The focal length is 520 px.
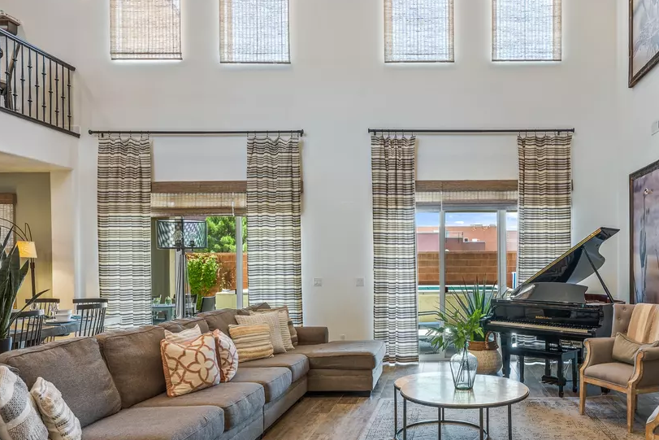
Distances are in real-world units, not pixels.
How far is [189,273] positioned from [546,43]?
560 cm

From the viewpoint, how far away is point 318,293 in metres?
7.03

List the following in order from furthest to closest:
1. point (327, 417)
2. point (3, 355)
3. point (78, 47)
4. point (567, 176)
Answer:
point (78, 47)
point (567, 176)
point (327, 417)
point (3, 355)

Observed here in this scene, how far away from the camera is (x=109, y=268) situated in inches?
298

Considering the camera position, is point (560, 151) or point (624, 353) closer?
point (624, 353)

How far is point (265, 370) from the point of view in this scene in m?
4.52

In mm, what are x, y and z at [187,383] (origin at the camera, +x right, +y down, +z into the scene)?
(-938, 1168, 3896)

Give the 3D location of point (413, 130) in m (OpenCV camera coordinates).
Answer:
(1.16, -1.15, 6.82)

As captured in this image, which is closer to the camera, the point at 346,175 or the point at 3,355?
the point at 3,355

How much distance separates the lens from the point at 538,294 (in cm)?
505

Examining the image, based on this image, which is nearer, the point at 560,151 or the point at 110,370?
the point at 110,370

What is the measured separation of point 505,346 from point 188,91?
5.25m

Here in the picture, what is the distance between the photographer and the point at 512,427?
3.81 meters

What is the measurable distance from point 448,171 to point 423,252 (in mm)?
1135

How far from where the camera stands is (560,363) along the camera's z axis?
468cm

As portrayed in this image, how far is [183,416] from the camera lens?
3.26 m

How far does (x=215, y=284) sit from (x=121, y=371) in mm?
3802

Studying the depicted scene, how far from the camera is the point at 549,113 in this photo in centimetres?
642

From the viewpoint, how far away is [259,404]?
3.93m

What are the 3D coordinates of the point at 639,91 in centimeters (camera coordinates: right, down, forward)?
(356, -149, 543)

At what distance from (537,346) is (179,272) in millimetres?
4392

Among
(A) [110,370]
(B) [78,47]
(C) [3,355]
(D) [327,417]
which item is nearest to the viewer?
(C) [3,355]

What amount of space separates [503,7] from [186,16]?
4151 mm
